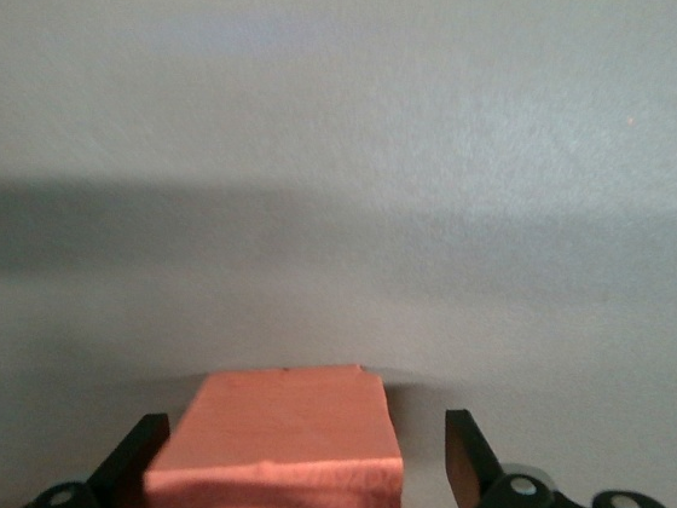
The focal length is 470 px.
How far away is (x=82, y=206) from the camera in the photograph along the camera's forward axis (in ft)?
0.513

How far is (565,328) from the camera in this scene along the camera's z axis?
0.170 meters

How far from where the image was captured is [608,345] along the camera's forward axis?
17.1cm

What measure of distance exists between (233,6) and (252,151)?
4.7cm

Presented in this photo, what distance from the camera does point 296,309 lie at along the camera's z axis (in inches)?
6.42

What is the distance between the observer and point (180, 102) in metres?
0.153

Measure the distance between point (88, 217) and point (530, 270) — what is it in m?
0.154

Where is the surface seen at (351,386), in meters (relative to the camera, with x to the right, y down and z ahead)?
(0.004, 0.042, 0.150)

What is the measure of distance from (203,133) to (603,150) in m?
0.138

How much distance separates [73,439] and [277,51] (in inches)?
6.01

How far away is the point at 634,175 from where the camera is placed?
16.4 cm

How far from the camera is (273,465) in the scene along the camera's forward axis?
0.356ft

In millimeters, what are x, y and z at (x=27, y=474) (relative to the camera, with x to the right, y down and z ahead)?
(-111, 79, 167)

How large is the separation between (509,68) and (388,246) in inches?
2.87

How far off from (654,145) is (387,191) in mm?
96

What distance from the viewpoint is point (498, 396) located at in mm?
172

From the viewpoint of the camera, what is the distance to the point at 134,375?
164mm

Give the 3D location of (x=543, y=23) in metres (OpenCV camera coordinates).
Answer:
(0.069, -0.078, 0.155)
